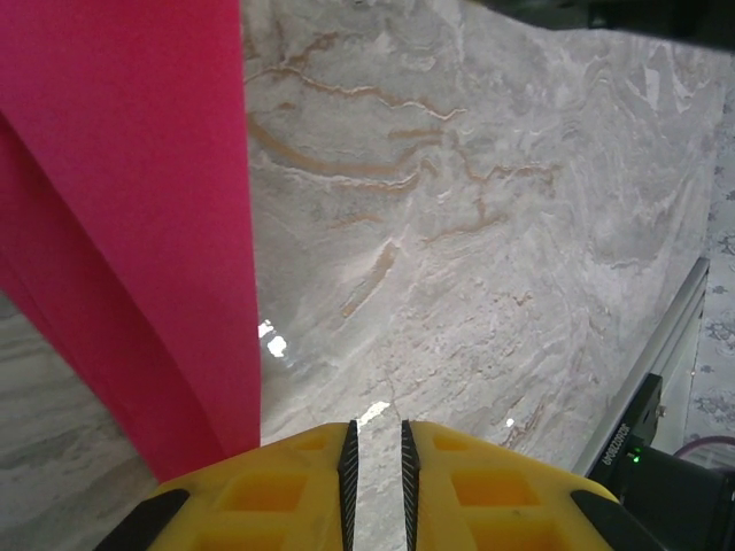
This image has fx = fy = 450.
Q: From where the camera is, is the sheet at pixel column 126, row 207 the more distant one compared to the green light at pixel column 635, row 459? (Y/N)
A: N
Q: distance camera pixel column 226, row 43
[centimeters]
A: About 7.6 cm
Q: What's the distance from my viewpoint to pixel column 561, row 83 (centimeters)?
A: About 17.3 cm
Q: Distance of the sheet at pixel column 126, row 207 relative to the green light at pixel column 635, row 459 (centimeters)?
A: About 36.8 cm
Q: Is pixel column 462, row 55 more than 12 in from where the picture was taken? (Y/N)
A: N
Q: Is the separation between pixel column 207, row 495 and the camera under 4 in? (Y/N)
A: Y
